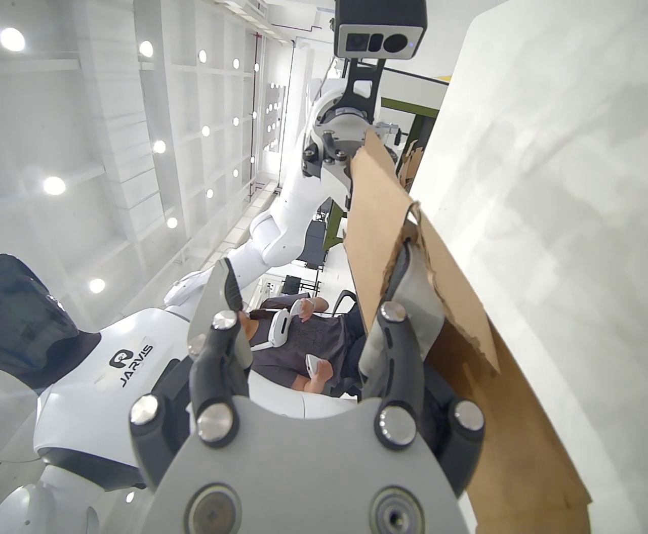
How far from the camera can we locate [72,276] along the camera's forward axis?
3.637 m

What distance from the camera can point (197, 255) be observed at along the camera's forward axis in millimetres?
6254

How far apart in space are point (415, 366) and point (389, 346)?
0.033 ft

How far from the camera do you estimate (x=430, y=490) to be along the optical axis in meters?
0.046

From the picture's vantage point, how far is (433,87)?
124.5 cm

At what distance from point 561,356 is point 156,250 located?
20.341ft

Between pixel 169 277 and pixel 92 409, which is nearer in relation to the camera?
pixel 92 409

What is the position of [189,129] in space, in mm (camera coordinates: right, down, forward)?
(-2806, -2753, 5249)

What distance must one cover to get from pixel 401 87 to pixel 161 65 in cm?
504.7

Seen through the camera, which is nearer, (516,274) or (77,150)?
(516,274)

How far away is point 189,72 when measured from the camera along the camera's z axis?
4.769 metres

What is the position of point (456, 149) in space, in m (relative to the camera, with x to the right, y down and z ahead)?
(0.273, -0.201, 0.449)

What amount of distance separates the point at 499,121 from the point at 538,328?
0.974 ft

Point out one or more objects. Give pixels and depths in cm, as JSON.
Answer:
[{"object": "cardboard", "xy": [376, 222], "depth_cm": 12.5}]

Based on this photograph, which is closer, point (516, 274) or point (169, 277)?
point (516, 274)

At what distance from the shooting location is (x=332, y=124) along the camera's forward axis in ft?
0.789

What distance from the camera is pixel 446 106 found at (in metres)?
0.510

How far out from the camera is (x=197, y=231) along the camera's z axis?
6.296 metres
